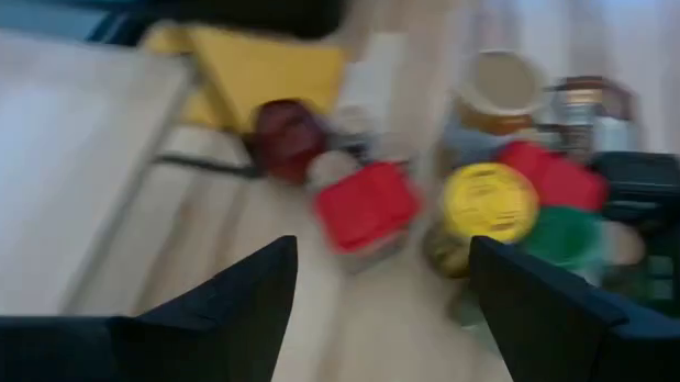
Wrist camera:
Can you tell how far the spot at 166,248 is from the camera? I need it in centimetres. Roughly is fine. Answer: The camera is 31 centimetres from the spot at 166,248.
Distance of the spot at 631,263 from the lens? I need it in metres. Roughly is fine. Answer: Estimated at 0.23 metres.
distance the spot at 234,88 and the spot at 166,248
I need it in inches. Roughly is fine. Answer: About 7 inches apart.
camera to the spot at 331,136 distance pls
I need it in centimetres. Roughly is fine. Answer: Around 29 centimetres.
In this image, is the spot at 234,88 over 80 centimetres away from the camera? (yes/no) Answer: No
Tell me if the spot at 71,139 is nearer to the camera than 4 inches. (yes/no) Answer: No
